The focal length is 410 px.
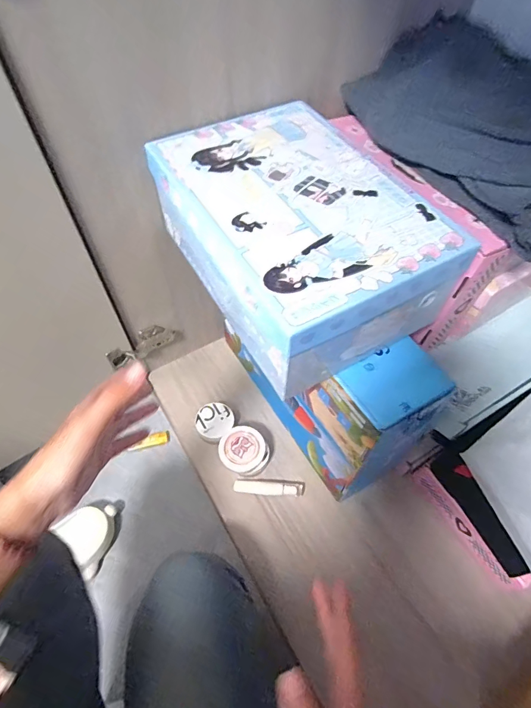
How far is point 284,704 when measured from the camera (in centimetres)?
27.0

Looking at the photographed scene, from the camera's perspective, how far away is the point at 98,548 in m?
0.651

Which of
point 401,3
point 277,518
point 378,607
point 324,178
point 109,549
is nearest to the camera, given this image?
point 324,178

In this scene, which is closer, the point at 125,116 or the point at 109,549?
the point at 125,116

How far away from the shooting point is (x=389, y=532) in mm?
586

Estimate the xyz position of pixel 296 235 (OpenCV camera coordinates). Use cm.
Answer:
(2.7, -10.5, 36.1)

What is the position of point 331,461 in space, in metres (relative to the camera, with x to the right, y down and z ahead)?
(0.091, 0.148, 0.561)

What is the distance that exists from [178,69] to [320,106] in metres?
0.197

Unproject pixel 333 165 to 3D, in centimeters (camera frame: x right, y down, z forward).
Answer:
(7.0, -19.5, 42.0)

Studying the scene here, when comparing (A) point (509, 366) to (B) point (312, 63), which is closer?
(B) point (312, 63)

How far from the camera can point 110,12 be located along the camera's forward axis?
348 mm

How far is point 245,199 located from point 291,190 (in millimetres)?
47

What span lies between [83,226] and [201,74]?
8.18 inches

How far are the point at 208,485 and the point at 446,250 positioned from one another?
488 millimetres

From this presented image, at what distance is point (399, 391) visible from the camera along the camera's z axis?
0.413 meters

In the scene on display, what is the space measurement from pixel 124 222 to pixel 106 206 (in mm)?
32

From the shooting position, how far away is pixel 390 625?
536mm

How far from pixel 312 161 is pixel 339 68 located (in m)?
0.174

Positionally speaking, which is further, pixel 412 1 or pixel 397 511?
pixel 397 511

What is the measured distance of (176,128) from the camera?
0.450m

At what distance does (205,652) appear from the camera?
0.423 m

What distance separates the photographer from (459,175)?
0.430 m

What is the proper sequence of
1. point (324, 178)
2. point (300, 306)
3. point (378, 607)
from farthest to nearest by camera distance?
point (378, 607) > point (324, 178) > point (300, 306)
